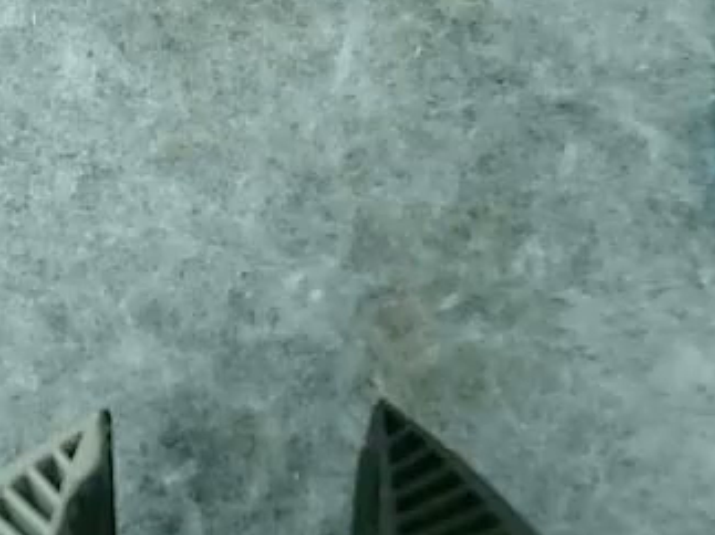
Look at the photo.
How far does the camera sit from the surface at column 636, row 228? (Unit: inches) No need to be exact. 6 in
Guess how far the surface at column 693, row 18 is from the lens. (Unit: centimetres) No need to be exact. 17 cm
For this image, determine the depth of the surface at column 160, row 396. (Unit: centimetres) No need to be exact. 15 cm
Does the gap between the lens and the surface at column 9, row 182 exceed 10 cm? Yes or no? yes
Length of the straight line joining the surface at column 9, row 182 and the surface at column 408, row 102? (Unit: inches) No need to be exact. 3 in
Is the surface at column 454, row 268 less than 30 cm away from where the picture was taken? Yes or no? yes
